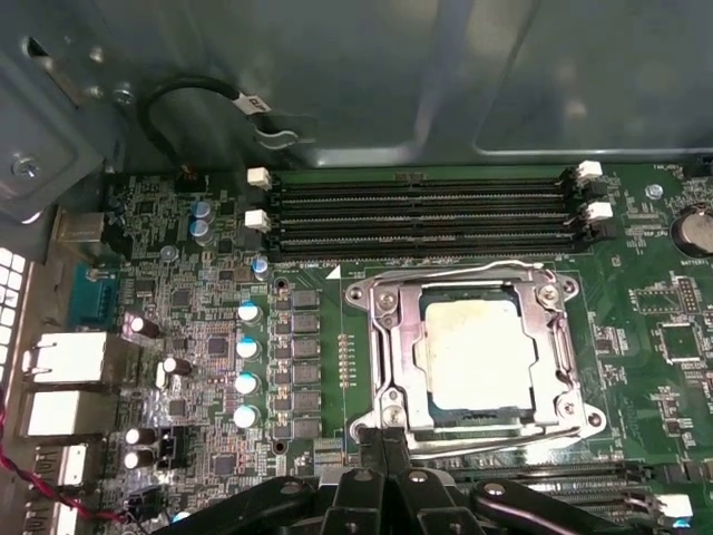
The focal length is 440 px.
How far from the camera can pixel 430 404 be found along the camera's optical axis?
0.17 metres

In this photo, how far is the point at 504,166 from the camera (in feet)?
0.71

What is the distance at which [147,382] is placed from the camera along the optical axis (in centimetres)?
17.9

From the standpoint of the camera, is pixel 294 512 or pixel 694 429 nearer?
pixel 294 512

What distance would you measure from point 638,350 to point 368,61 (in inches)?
6.44

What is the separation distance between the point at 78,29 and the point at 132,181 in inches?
3.34

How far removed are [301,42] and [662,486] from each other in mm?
205

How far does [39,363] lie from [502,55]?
0.638 ft

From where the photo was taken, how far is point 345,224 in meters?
0.20

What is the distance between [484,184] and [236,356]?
136 mm

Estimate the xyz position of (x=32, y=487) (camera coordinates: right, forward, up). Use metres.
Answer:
(-0.112, 0.152, -0.075)

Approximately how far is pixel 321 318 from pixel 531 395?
3.60 inches

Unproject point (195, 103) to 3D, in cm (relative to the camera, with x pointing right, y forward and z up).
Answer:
(-6.1, 16.7, 6.5)

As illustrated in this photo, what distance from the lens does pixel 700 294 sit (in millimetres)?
198

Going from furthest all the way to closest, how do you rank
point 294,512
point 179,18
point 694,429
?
point 694,429 → point 179,18 → point 294,512

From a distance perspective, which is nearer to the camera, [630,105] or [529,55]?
[529,55]

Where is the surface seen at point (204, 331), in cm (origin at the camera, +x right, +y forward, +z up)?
(-6.4, 18.7, -2.5)

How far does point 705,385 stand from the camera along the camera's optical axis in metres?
0.18

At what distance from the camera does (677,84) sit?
170 mm

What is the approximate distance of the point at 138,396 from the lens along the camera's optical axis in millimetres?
177

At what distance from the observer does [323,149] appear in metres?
0.21

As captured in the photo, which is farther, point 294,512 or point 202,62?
point 202,62

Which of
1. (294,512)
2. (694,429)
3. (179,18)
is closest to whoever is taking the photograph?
(294,512)
